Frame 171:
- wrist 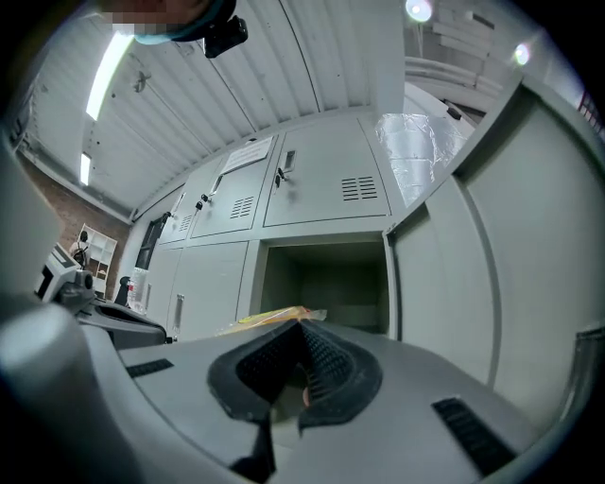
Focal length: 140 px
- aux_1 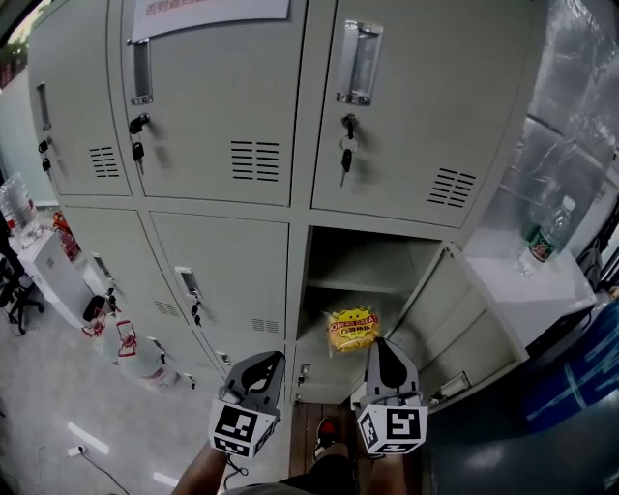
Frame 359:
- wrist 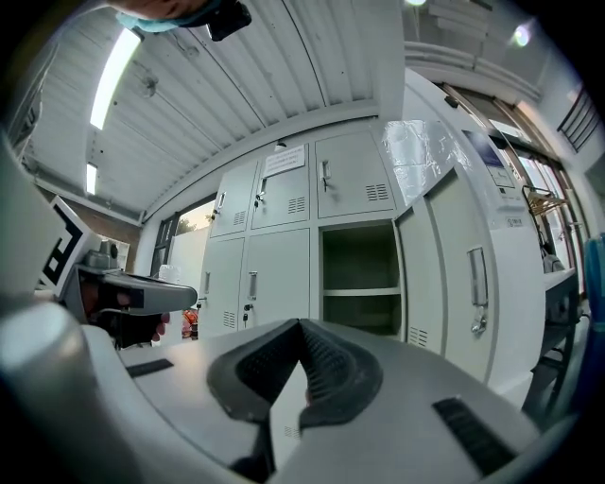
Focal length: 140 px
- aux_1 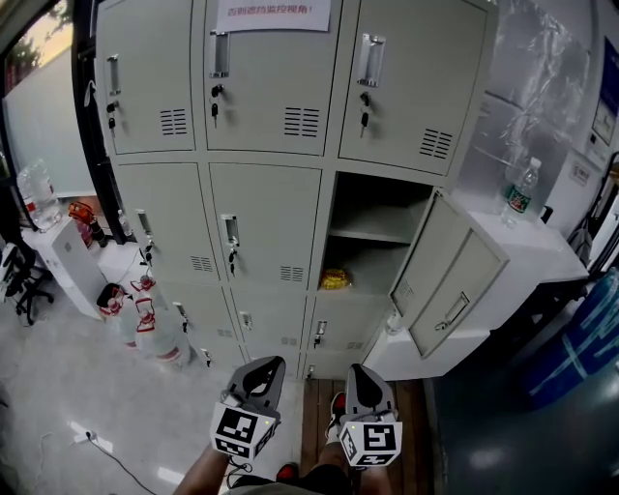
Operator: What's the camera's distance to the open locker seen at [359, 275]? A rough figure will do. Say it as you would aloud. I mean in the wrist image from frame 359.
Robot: Twenty-nine inches
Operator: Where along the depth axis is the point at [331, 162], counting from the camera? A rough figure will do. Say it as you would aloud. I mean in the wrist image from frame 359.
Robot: Twenty-one inches
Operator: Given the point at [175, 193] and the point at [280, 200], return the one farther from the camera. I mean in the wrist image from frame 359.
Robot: The point at [175, 193]
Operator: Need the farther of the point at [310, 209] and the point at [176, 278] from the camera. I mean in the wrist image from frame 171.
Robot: The point at [176, 278]
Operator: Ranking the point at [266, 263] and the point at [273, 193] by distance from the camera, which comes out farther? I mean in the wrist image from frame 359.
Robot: The point at [273, 193]
